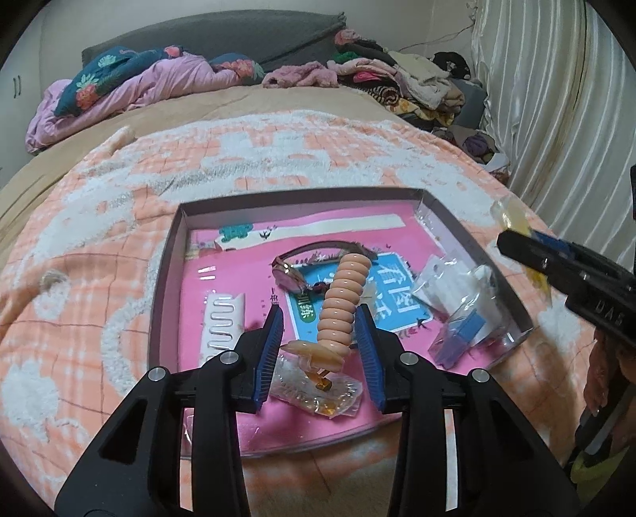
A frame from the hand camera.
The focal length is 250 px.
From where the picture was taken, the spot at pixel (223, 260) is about 22.2 cm away.
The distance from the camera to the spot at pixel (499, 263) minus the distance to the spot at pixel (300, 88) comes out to -77.4 cm.
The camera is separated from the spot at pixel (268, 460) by 11.1 cm.
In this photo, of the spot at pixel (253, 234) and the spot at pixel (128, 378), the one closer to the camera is the spot at pixel (128, 378).
